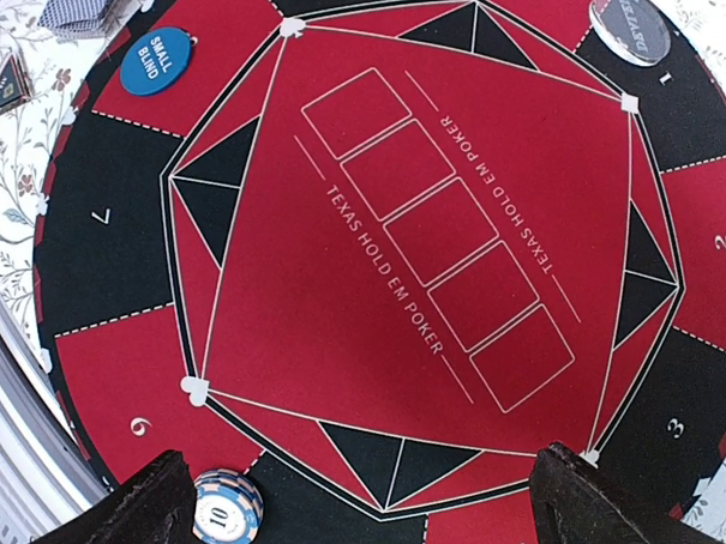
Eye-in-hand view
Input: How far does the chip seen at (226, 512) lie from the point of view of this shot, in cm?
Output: approximately 17.0cm
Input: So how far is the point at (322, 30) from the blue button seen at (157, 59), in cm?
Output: approximately 10.0cm
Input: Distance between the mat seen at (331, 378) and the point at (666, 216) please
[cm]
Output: approximately 20.5cm
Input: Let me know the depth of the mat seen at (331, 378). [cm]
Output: approximately 18.7cm
